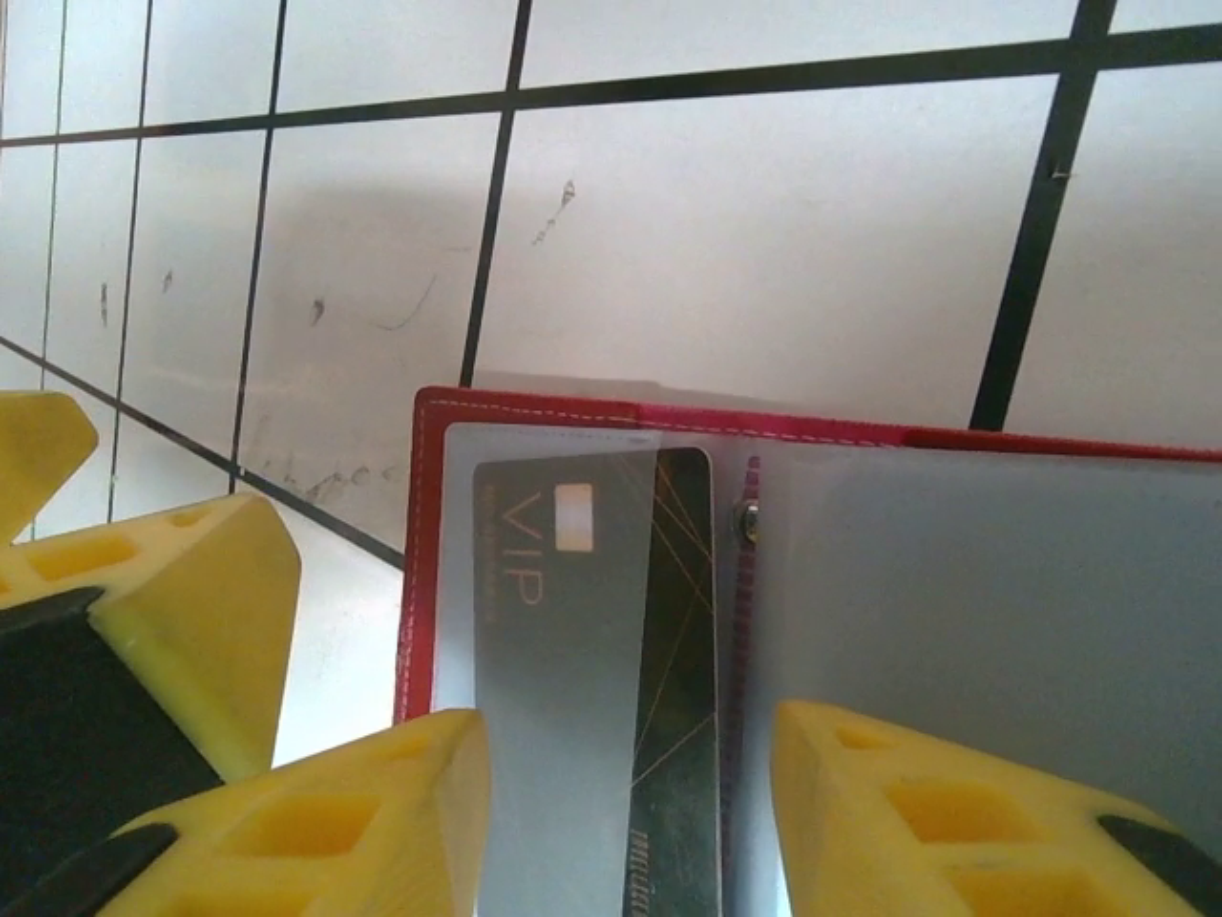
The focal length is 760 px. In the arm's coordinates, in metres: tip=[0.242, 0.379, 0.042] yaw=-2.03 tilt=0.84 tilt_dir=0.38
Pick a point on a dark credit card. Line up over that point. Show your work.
Dark credit card: at (575, 667)
Spot straight below the gripper: (727, 706)
Offset right in the picture ≈ -0.027 m
Offset up in the picture ≈ 0.003 m
Picture right, in the arm's axes = (cos(yaw), sin(yaw)) = (cos(-2.03), sin(-2.03)) = (-0.443, -0.896)
Picture up, in the arm's axes = (-sin(yaw), cos(yaw)) = (0.896, -0.443)
Move = offset right * picture right + offset up * picture up = -0.027 * (-0.443, -0.896) + 0.003 * (0.896, -0.443) = (0.015, 0.023) m
New position = tip + move = (0.242, 0.379) + (0.015, 0.023) = (0.257, 0.402) m
Length of the move = sqrt(0.015^2 + 0.023^2) = 0.027 m
Already lined up (within 0.02 m)? 0.027 >= 0.02, so no
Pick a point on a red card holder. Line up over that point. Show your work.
Red card holder: at (415, 575)
Spot straight below the gripper: (727, 706)
Offset right in the picture ≈ -0.074 m
Offset up in the picture ≈ 0.016 m
Picture right, in the arm's axes = (cos(yaw), sin(yaw)) = (cos(-2.03), sin(-2.03)) = (-0.443, -0.896)
Picture up, in the arm's axes = (-sin(yaw), cos(yaw)) = (0.896, -0.443)
Move = offset right * picture right + offset up * picture up = -0.074 * (-0.443, -0.896) + 0.016 * (0.896, -0.443) = (0.047, 0.059) m
New position = tip + move = (0.242, 0.379) + (0.047, 0.059) = (0.289, 0.438) m
Length of the move = sqrt(0.047^2 + 0.059^2) = 0.075 m
Already lined up (within 0.02 m)? 0.075 >= 0.02, so no
